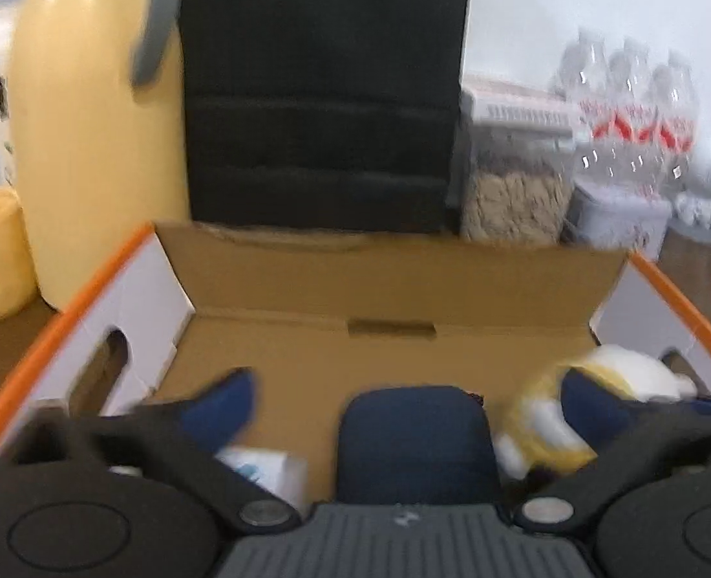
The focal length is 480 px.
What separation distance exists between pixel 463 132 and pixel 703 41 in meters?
0.385

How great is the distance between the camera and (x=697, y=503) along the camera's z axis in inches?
2.03

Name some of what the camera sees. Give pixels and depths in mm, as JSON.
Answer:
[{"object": "open cardboard box", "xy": [384, 274], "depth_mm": 306}, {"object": "navy pouch", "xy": [414, 441], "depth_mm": 205}]

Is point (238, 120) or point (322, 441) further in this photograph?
point (238, 120)

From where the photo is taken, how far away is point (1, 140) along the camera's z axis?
0.330m

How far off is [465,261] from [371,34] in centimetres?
21.2

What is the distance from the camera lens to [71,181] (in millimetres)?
271

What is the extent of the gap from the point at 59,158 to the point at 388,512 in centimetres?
30.3

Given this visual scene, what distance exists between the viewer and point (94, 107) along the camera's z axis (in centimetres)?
25.4

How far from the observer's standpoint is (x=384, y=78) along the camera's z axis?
1.248 feet

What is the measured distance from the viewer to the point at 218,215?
44.2 cm

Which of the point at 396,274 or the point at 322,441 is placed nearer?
the point at 322,441

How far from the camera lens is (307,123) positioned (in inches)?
15.82

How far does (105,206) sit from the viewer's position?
11.30 inches

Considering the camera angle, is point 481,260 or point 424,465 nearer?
point 424,465

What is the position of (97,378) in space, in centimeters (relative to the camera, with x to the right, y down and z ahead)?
(-12.8, 4.5, 21.2)

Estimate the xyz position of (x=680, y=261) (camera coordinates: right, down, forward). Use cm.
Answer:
(36.0, -2.5, 44.9)

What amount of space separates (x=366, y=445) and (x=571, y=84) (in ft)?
1.475
